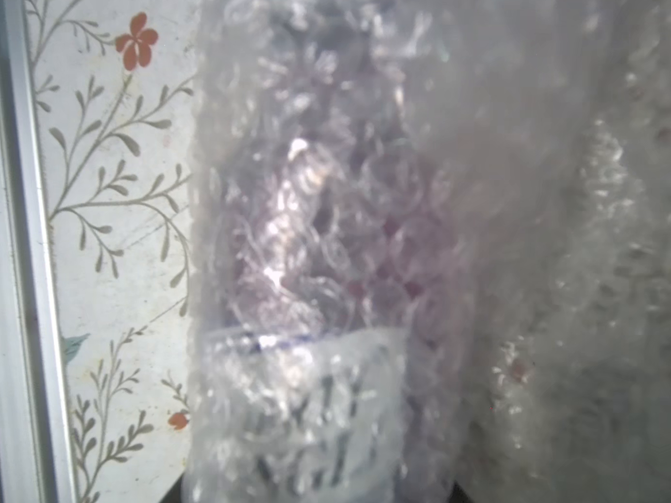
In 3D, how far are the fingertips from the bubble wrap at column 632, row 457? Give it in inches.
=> 3.6
